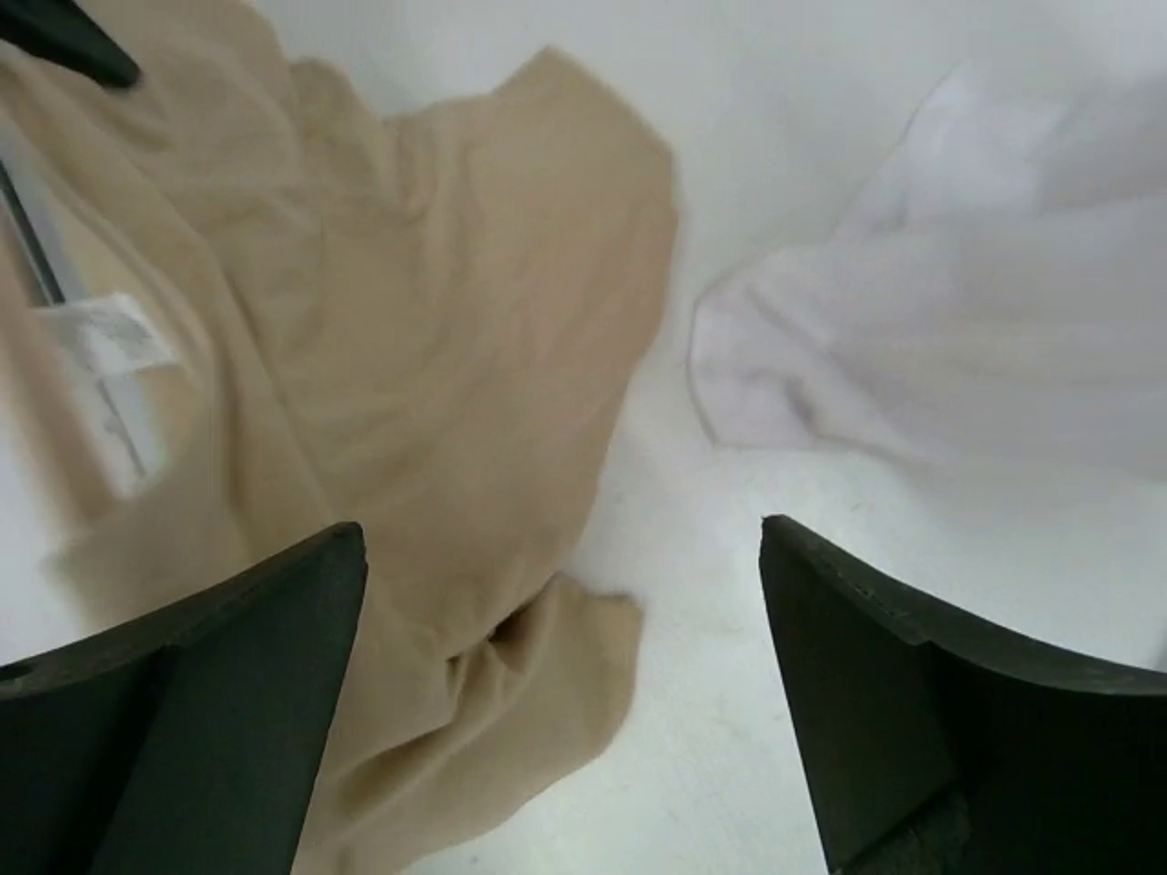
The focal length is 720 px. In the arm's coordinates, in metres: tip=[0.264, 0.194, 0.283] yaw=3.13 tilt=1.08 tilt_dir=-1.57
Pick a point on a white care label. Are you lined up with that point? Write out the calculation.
White care label: at (106, 336)
Where the gripper would land, going straight down: (597, 570)
Gap right in the image ≈ -0.139 m
Gap up in the image ≈ 0.063 m
Image right, in the arm's axes = (cos(yaw), sin(yaw)) = (cos(3.13), sin(3.13)) = (-1.000, 0.012)
Image up, in the arm's axes = (-sin(yaw), cos(yaw)) = (-0.012, -1.000)
Move = gap right × image right + gap up × image up = -0.139 × (-1.000, 0.012) + 0.063 × (-0.012, -1.000) = (0.138, -0.065) m
Target = tip + move = (0.264, 0.194) + (0.138, -0.065) = (0.402, 0.129) m
Distance to move = √(0.138² + (-0.065)²) = 0.153 m
Lined up (within 0.02 m)? 0.153 ≥ 0.02, so no
